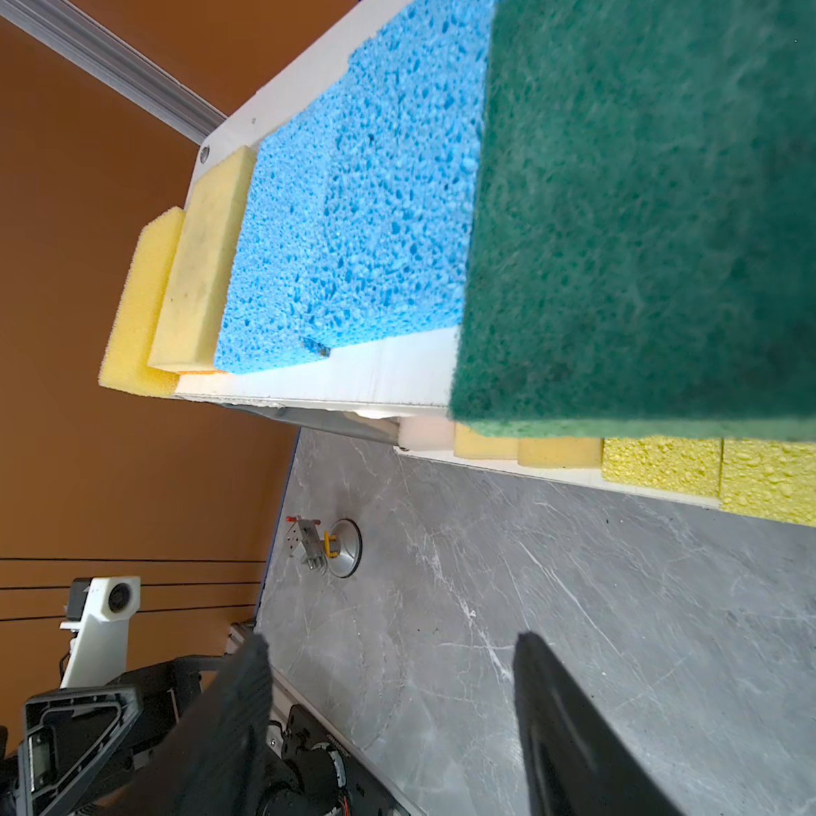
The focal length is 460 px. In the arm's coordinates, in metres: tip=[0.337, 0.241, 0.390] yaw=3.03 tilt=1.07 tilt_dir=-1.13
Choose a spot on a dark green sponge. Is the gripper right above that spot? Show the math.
Dark green sponge: at (657, 290)
Spot straight below the gripper: (728, 604)
Gap right in the image ≈ 0.061 m (measured parallel to the ground, though from here the point appears left of the landing spot)
Gap up in the image ≈ 0.059 m
Image right, in the arm's axes = (cos(yaw), sin(yaw)) = (cos(3.03), sin(3.03)) = (-0.994, 0.111)
Image up, in the arm's axes = (-sin(yaw), cos(yaw)) = (-0.111, -0.994)
Move = gap right * image right + gap up * image up = 0.061 * (-0.994, 0.111) + 0.059 * (-0.111, -0.994) = (-0.067, -0.052) m
New position = tip + move = (0.337, 0.241) + (-0.067, -0.052) = (0.270, 0.189) m
Length of the move = sqrt((-0.067)^2 + (-0.052)^2) = 0.085 m
Lined up (within 0.02 m)? 0.085 >= 0.02, so no
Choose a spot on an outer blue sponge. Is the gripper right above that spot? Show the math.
Outer blue sponge: at (353, 242)
Spot straight below the gripper: (728, 604)
Gap right in the image ≈ -0.024 m
Gap up in the image ≈ 0.119 m
Image right, in the arm's axes = (cos(yaw), sin(yaw)) = (cos(3.03), sin(3.03)) = (-0.994, 0.111)
Image up, in the arm's axes = (-sin(yaw), cos(yaw)) = (-0.111, -0.994)
Move = gap right * image right + gap up * image up = -0.024 * (-0.994, 0.111) + 0.119 * (-0.111, -0.994) = (0.011, -0.121) m
New position = tip + move = (0.337, 0.241) + (0.011, -0.121) = (0.348, 0.120) m
Length of the move = sqrt(0.011^2 + (-0.121)^2) = 0.121 m
Lined up (within 0.02 m)? 0.121 >= 0.02, so no
